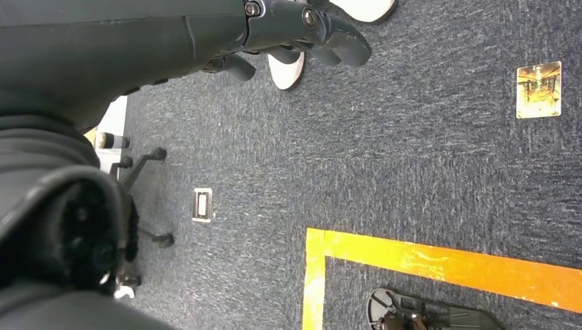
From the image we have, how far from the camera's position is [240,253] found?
2.859ft

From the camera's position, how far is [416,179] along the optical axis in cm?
55.1

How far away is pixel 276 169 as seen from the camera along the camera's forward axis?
2.607ft

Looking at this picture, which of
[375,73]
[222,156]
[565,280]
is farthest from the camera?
[222,156]

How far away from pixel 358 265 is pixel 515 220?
0.969 feet

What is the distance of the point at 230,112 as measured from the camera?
0.952 metres

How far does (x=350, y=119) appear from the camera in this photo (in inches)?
25.78

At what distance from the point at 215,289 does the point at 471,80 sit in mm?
885

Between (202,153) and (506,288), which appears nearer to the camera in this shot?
(506,288)

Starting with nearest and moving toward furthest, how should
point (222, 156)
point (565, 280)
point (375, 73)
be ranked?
point (565, 280), point (375, 73), point (222, 156)

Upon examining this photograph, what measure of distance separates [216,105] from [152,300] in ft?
2.819

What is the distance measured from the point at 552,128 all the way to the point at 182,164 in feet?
3.492

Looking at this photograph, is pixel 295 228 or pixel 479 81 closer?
pixel 479 81

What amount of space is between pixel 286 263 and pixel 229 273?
0.244 m

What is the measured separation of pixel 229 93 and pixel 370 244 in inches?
25.35

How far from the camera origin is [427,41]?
1.805 feet

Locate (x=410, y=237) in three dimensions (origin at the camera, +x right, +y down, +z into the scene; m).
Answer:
(0.220, 0.131, 0.554)

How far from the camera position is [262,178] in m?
0.830

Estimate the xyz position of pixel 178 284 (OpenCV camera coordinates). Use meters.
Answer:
(-0.422, 0.431, 1.089)

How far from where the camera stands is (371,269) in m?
0.604

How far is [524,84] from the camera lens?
0.451m

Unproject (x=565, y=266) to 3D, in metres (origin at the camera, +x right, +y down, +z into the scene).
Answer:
(0.381, 0.138, 0.409)

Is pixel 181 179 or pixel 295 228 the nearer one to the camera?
pixel 295 228
